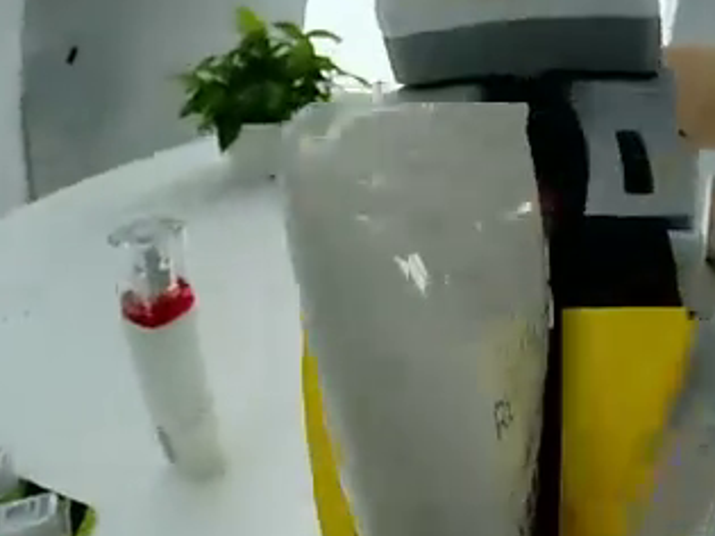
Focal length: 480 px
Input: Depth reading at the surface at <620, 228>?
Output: 79 mm.
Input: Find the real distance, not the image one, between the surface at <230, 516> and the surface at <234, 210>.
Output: 636 mm.
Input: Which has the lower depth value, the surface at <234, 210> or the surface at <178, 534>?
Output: The surface at <178, 534>.
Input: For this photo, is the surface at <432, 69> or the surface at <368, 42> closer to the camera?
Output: The surface at <432, 69>.
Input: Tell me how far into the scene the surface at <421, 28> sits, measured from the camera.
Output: 119 mm.
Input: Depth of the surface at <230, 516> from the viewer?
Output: 261 mm.
